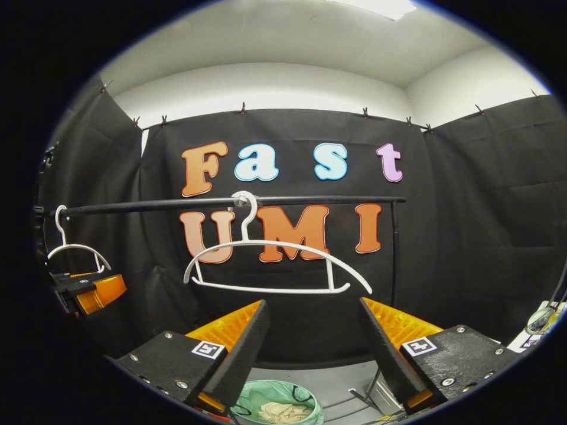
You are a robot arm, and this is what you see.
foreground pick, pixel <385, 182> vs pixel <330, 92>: pixel <385, 182>
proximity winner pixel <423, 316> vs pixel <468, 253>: pixel <468, 253>
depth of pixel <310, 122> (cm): 106.1
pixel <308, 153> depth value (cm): 102.9
